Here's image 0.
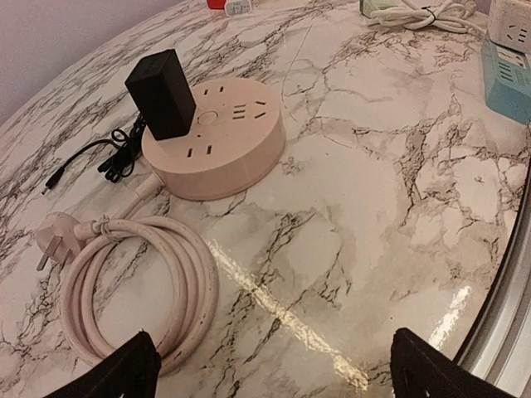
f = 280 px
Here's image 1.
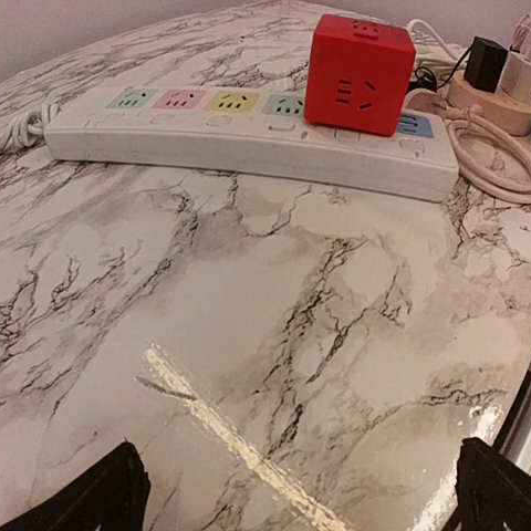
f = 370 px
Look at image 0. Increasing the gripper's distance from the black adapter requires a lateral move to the right.
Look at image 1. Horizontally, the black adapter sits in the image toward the right.
